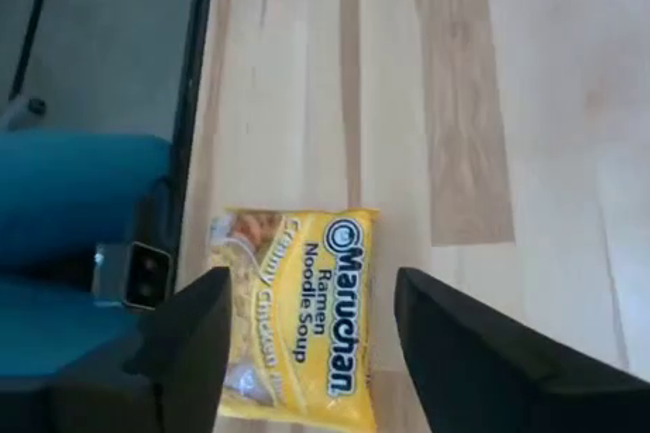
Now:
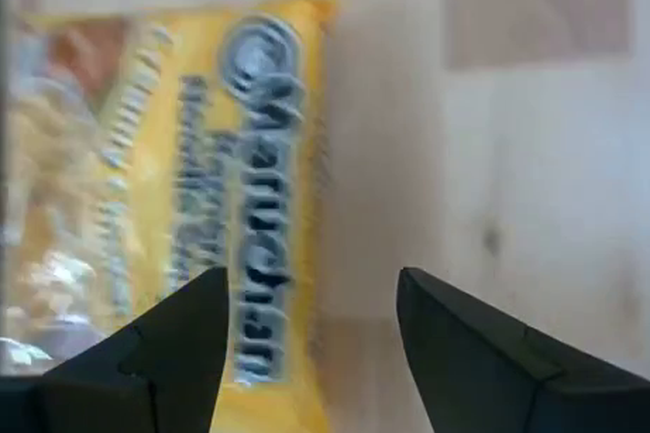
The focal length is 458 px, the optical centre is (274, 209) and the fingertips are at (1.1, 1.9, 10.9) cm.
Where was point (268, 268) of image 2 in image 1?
[348, 335]
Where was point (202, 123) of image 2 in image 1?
[317, 265]
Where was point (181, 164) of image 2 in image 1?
[304, 284]
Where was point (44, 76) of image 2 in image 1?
[232, 237]
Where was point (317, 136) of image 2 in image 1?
[370, 273]
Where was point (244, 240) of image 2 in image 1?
[335, 322]
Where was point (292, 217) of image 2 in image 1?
[360, 311]
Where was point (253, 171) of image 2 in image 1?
[341, 289]
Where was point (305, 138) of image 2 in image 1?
[365, 274]
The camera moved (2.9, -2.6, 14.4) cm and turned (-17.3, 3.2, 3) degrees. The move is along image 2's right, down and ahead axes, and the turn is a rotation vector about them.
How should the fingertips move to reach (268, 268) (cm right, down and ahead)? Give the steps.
Same point in image 1: (348, 335)
Lens distortion: small
With the camera's turn undone = (348, 335) rotated by (17.3, -3.2, -3) degrees = (322, 190)
Parallax in y = 190 − 268 = -78 px
Pixels from centre = 190 − 209 = -19 px
Depth = (focal length × move down − pixels from centre × move ahead) / parallax = (458 × (-2.6) − (-19) × 14.4) / (-78) = (-1190.8 − (-273.6)) / (-78) = -917.2 / (-78) = 11.8 cm
Right of the camera = (x − centre x) × depth / focal length = (268 − 274) × 11.8 / 458 = -0.2 cm
Down from the camera = (y − centre y) × depth / focal length = (268 − 209) × 11.8 / 458 = 1.5 cm
From the fingertips = (right, down, depth) − fingertips = (-0.2, 1.5, 11.8) − (1.1, 1.9, 10.9) = (-1.3, -0.4, 0.9) cm
Between the fingers? maybe
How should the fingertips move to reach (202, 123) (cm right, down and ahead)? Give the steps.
Same point in image 1: (317, 265)
Lens distortion: small
With the camera's turn undone = (317, 265) rotated by (17.3, -3.2, -3) degrees = (291, 124)
Parallax in x = 291 − 202 = 89 px
Pixels from centre = 291 − 274 = 17 px
Depth = (focal length × move right − pixels from centre × move ahead) / parallax = (458 × 2.9 − 17 × 14.4) / 89 = (1328.2 − 244.8) / 89 = 1083.4 / 89 = 12.2 cm
Right of the camera = (x − centre x) × depth / focal length = (202 − 274) × 12.2 / 458 = -1.9 cm
Down from the camera = (y − centre y) × depth / focal length = (123 − 209) × 12.2 / 458 = -2.3 cm
From the fingertips = (right, down, depth) − fingertips = (-1.9, -2.3, 12.2) − (1.1, 1.9, 10.9) = (-3.0, -4.2, 1.3) cm
Between the fingers? no
